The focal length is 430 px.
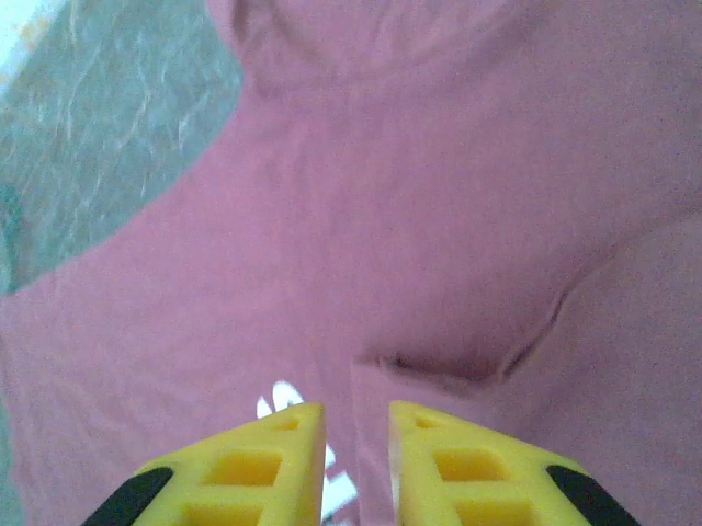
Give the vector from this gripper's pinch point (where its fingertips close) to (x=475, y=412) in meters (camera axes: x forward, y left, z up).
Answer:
(0.062, -0.043, -0.020)

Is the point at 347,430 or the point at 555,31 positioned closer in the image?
the point at 555,31

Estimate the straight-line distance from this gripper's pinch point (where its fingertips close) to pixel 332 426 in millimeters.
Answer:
107

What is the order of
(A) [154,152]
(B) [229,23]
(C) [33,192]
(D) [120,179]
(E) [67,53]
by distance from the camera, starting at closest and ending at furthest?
(B) [229,23] < (A) [154,152] < (D) [120,179] < (E) [67,53] < (C) [33,192]

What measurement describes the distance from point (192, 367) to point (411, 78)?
0.633 feet

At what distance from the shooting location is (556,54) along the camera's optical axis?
0.449 ft

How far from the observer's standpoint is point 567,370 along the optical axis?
0.139 meters

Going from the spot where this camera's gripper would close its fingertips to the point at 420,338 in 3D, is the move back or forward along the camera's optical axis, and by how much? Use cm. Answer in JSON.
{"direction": "forward", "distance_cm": 7.4}

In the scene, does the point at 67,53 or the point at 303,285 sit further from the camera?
the point at 67,53

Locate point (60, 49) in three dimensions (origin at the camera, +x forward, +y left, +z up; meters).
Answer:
(0.320, 0.222, 0.158)

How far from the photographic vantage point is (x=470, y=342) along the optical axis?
156mm

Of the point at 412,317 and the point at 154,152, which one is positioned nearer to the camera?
the point at 412,317

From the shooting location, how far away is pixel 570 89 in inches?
5.32

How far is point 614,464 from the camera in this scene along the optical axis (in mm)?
132

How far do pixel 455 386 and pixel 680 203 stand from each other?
92 millimetres

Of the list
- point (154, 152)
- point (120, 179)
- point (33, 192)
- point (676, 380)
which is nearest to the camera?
point (676, 380)

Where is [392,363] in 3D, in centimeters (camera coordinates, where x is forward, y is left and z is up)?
(17.4, -1.5, -4.2)

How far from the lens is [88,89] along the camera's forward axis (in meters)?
0.299

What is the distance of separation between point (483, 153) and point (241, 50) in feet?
0.454

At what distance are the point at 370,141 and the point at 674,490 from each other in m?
0.154

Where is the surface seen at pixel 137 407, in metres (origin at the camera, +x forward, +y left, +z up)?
(0.279, 0.143, -0.097)

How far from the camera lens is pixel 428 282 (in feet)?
0.539

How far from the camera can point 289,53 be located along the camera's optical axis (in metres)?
0.198

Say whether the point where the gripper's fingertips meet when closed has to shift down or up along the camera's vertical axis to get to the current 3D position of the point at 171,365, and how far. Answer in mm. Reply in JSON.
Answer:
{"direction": "down", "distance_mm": 29}

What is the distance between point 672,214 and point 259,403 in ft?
0.623

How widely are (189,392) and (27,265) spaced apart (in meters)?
0.231

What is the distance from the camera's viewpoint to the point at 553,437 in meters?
0.142
